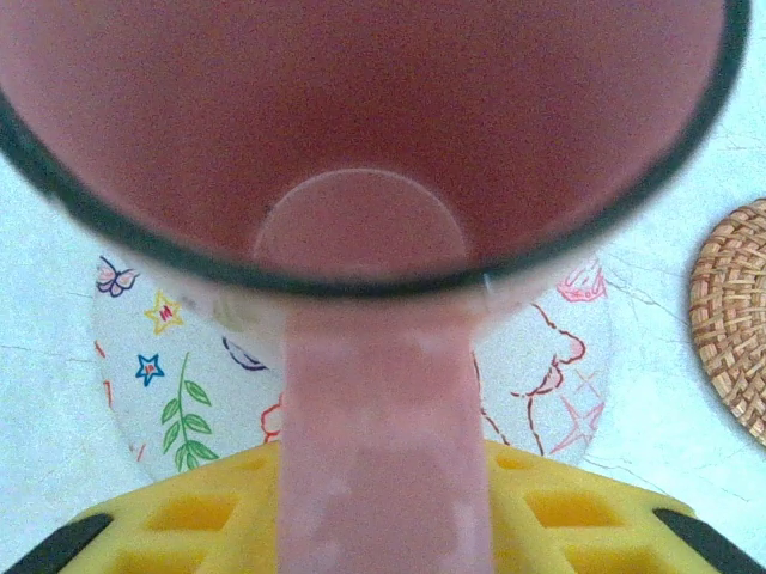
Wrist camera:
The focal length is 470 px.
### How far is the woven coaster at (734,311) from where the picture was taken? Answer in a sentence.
The woven coaster at (734,311) sits about 16.2 cm away.

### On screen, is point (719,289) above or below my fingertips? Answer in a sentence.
Point (719,289) appears above the fingertips in the camera image.

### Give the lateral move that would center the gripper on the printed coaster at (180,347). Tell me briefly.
Around 6.5 cm to the left.

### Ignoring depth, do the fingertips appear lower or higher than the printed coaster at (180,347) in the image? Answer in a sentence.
In the image, the fingertips appear lower than the printed coaster at (180,347).

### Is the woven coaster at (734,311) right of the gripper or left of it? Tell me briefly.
Going by the photo, right.

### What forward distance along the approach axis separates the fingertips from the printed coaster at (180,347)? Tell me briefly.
6.2 cm more.

